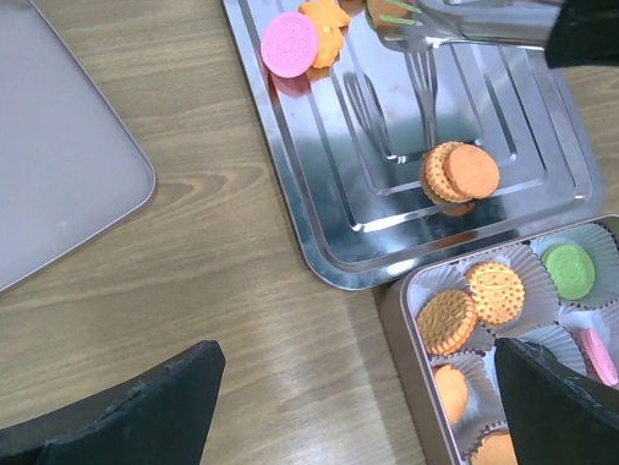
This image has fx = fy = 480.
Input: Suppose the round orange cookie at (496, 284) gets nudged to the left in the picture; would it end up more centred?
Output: Yes.
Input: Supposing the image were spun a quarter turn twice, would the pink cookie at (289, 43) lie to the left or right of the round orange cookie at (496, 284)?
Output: Right.
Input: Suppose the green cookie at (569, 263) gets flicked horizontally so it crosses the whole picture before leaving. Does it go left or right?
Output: Left.
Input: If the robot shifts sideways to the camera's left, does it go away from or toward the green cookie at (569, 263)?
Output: Away from.
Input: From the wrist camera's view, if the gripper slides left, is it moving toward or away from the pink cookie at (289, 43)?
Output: Toward.
